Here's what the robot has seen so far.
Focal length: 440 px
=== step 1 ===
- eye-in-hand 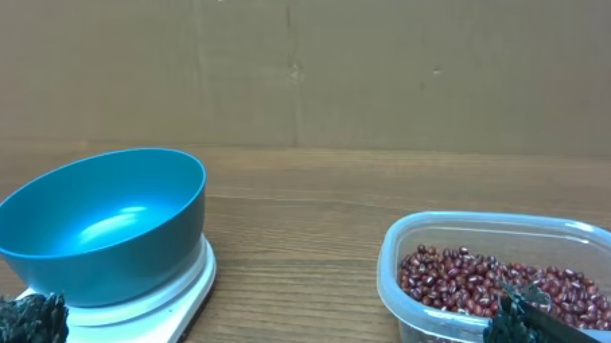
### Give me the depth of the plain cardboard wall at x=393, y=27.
56.1 cm

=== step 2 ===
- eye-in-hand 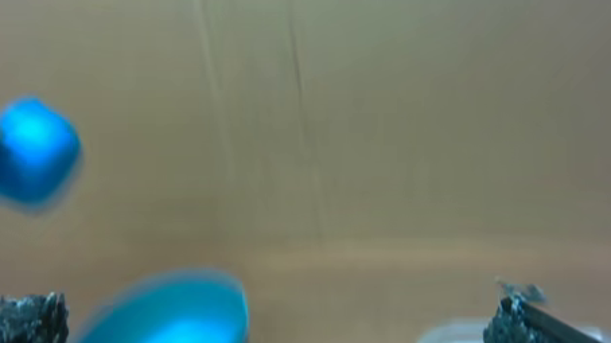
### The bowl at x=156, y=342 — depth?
46.3 cm

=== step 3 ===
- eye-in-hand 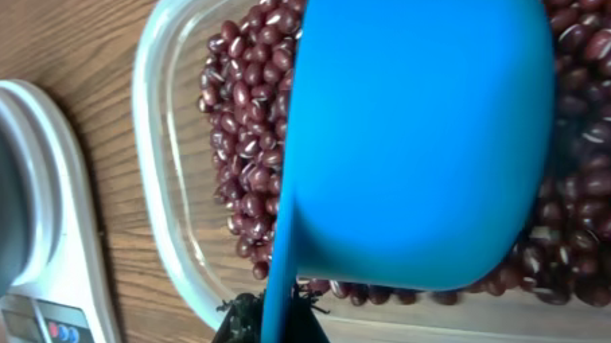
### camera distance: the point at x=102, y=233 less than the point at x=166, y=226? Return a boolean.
false

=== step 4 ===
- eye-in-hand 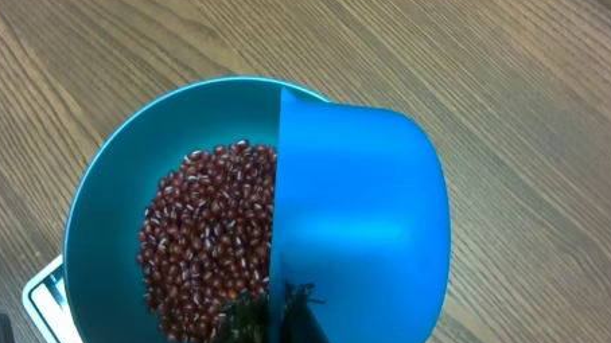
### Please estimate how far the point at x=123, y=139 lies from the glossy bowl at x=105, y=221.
4.7 cm

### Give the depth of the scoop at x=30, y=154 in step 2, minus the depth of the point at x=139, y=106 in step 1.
-37.6 cm

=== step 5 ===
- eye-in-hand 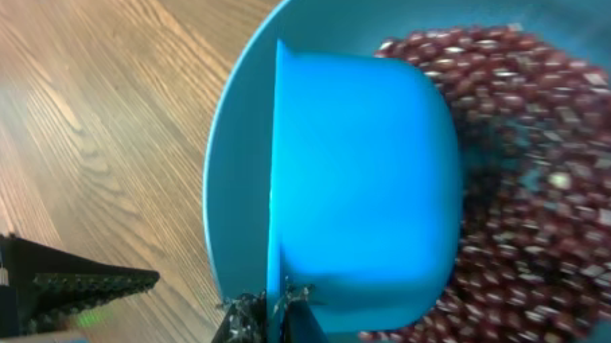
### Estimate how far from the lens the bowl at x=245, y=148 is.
19.1 cm

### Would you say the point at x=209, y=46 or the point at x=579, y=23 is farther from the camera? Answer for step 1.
the point at x=209, y=46

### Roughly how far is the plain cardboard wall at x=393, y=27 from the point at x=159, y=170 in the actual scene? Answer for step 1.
34.6 cm

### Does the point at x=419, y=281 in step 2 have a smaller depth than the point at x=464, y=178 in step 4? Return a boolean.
false

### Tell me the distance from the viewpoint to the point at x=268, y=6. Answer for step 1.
58.5 cm

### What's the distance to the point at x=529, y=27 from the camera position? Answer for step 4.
35.3 cm

